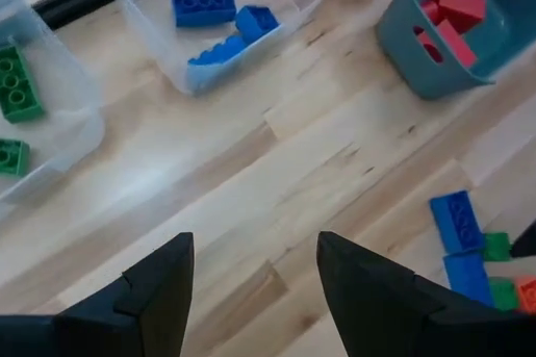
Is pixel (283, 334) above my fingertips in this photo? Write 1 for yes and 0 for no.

0

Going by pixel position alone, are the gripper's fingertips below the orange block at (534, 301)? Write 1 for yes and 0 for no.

0

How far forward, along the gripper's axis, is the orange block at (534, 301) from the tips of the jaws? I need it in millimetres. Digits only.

212

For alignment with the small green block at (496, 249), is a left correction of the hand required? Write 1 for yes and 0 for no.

0

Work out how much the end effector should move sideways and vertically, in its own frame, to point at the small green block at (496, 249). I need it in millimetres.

right 295, down 134

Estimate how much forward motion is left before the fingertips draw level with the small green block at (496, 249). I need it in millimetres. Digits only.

233

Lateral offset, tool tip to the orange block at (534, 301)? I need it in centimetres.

right 33.5

